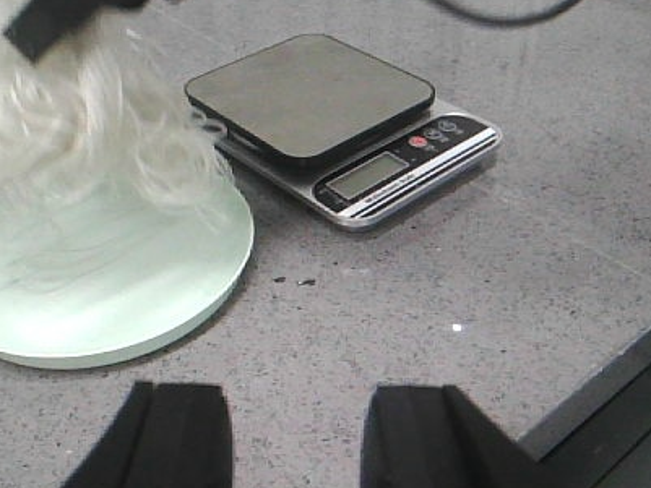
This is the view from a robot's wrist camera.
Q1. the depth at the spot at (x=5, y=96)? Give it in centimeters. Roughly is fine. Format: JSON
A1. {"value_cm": 36}

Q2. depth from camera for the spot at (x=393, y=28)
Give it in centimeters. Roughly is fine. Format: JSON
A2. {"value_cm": 72}

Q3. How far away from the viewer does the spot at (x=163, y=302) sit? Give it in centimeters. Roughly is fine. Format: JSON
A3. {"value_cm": 43}

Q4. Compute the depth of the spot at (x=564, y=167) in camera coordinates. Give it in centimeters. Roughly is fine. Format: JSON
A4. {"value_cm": 54}

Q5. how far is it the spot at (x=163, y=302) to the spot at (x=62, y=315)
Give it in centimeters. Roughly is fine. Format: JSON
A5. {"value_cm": 6}

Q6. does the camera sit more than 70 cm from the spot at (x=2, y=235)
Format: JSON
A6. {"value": false}

